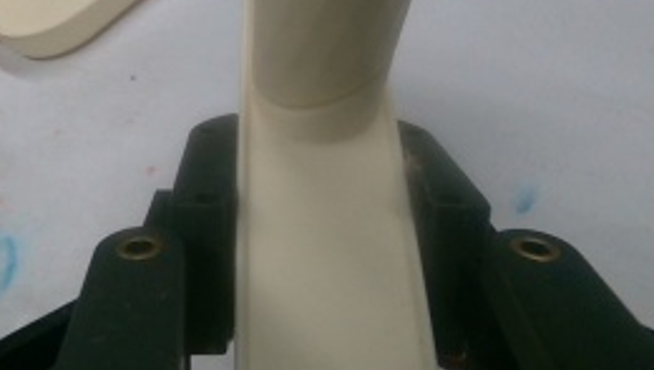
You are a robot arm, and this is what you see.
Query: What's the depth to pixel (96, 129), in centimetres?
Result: roughly 23.8 centimetres
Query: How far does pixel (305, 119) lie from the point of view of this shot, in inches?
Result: roughly 3.8 inches
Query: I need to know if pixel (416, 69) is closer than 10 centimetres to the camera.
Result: no
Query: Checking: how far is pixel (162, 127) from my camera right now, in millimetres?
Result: roughly 232 millimetres
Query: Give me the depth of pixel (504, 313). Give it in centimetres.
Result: roughly 6.8 centimetres
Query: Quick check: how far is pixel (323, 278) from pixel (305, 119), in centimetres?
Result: roughly 3.0 centimetres
